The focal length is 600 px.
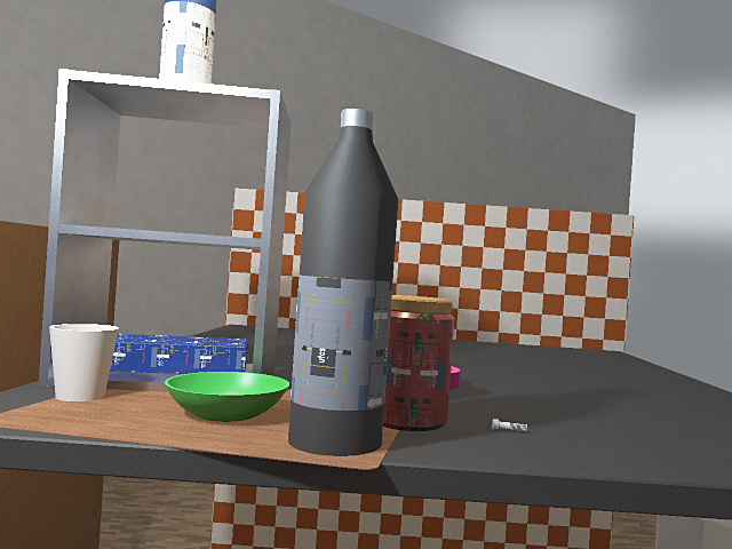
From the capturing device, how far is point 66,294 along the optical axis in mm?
776

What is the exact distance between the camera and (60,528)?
1.437 metres

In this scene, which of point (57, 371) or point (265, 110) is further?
point (265, 110)

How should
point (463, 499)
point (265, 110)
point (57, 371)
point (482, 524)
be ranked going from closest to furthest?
point (463, 499) < point (57, 371) < point (265, 110) < point (482, 524)

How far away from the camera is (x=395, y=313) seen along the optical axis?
63.0cm

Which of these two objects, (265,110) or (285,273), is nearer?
(265,110)

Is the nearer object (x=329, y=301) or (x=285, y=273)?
(x=329, y=301)

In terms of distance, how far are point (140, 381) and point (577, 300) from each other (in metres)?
1.127

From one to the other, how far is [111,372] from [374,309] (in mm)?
431

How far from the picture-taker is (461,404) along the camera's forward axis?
775 mm

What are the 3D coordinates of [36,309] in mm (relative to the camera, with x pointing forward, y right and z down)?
(1287, -676, 72)

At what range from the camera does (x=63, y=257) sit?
759mm

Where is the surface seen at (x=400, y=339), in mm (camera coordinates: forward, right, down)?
(623, 36, 67)

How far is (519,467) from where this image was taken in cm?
52.8

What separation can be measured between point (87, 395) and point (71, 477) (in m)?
0.947

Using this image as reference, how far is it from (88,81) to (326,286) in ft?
1.430

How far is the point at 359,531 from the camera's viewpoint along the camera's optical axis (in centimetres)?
156.6

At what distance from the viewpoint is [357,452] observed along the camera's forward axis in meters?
0.536

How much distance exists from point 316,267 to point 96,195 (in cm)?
45.6

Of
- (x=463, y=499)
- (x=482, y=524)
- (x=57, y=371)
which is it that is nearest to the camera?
(x=463, y=499)

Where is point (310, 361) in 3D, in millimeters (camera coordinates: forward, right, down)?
(538, -49, 77)

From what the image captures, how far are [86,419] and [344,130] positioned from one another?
1.232 ft

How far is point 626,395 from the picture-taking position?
90.6 centimetres
